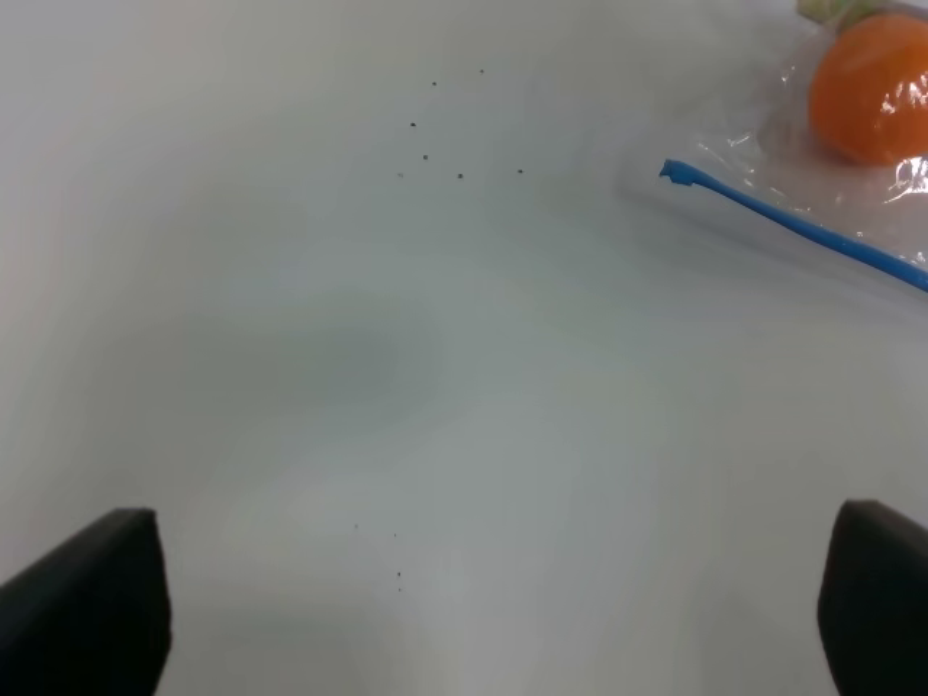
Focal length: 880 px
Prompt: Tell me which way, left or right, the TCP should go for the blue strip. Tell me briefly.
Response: I'd say right.

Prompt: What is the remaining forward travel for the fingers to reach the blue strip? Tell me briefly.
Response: About 13.6 inches along the axis.

